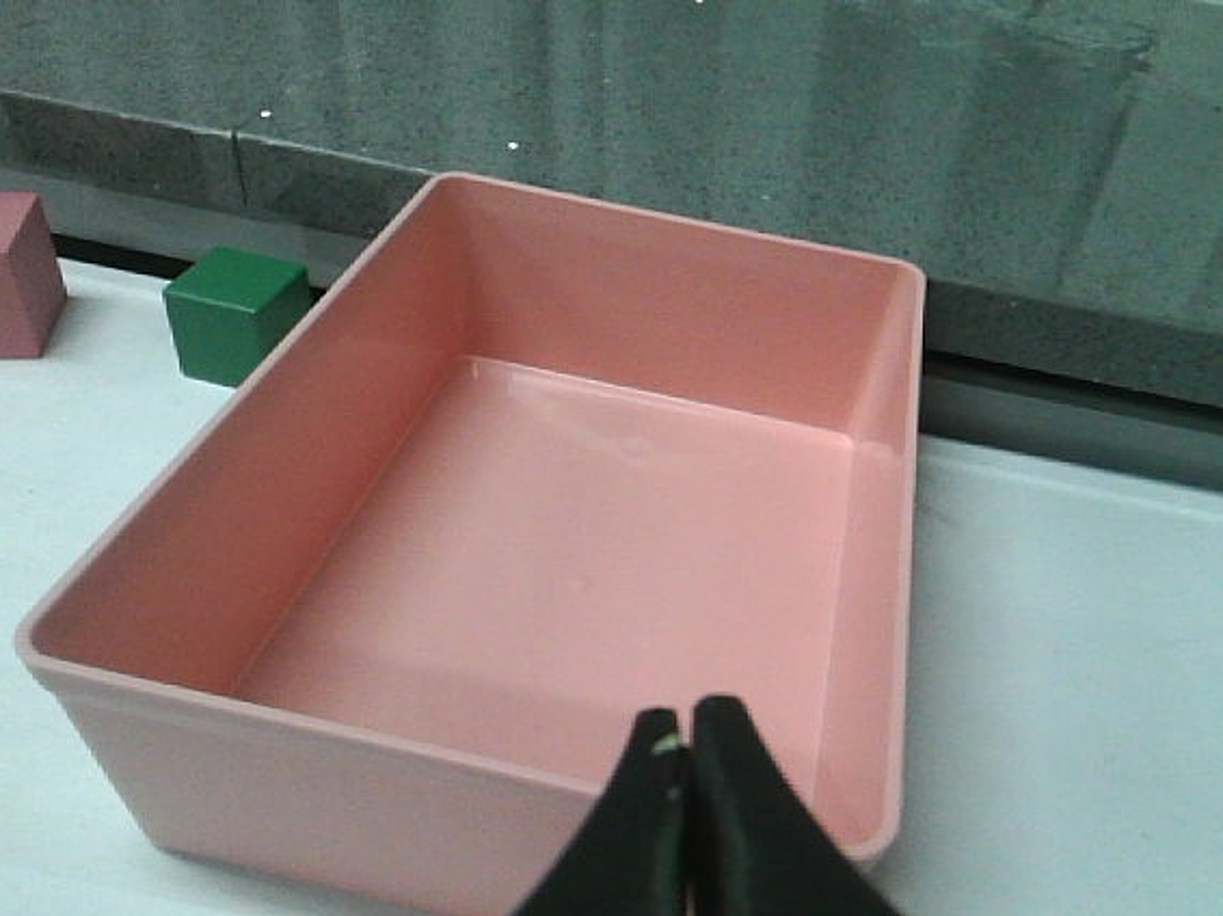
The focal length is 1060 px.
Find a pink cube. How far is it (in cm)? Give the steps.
Position in the image: (37, 290)
Edges: (32, 193), (32, 357)
Size in pixels = 357 - 193 = 164 px
Actual size ~ 8.1 cm
Distance from the camera = focal length * actual size / size in pixels = 1060 * 8.1 / 164 = 52.4 cm
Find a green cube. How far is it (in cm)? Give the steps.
Position in the image: (236, 303)
Edges: (179, 358), (277, 260)
Size in pixels = sqrt((277 - 179)**2 + (358 - 260)**2) = 139 px
Actual size ~ 6.8 cm
Distance from the camera = focal length * actual size / size in pixels = 1060 * 6.8 / 139 = 51.9 cm
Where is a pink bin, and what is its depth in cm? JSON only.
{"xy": [571, 469], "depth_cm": 51.4}
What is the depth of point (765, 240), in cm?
49.9
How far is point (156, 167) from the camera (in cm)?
55.0
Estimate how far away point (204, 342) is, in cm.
52.2
